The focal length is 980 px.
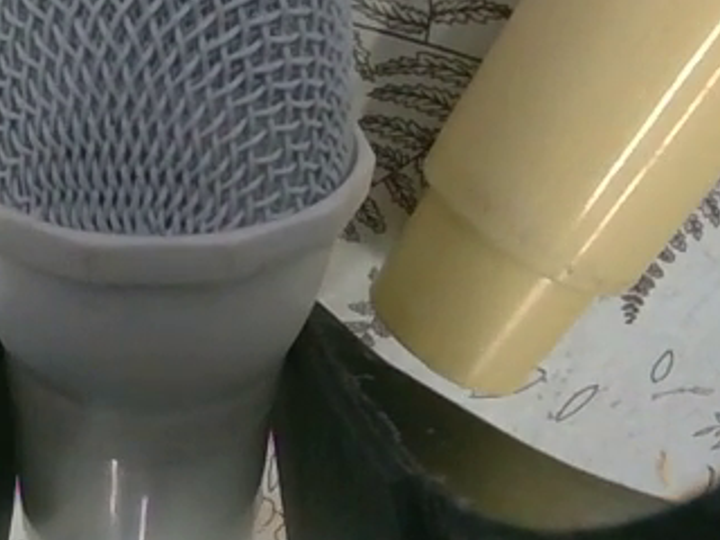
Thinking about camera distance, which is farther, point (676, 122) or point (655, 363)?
point (655, 363)

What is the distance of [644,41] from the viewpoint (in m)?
0.116

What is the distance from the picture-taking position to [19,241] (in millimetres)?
92

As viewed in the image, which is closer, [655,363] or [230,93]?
[230,93]

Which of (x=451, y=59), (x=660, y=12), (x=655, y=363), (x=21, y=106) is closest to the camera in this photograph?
(x=21, y=106)

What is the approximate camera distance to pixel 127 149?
0.299 feet

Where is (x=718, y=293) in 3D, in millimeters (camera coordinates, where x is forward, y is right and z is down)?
(173, 56, 3)

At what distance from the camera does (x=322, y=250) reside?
0.106m

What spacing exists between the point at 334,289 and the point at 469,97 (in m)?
0.041

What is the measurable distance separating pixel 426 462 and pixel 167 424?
0.039 m

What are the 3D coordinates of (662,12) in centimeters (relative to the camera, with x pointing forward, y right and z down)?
(11.5, 3.3, -2.9)

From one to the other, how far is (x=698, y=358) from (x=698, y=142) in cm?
6.6

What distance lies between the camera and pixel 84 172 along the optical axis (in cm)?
9.2

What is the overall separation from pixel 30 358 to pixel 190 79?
0.125 ft

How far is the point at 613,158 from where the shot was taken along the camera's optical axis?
0.122 metres

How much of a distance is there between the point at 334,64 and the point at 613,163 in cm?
3.8

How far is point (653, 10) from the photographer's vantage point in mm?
115

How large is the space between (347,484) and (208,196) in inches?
1.16

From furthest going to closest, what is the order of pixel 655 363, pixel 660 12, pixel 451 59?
1. pixel 655 363
2. pixel 451 59
3. pixel 660 12

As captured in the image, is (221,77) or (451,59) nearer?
(221,77)

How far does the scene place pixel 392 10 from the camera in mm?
135

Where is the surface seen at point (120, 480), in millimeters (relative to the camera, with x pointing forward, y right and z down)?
(116, -29, 25)

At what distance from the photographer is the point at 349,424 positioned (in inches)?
3.62
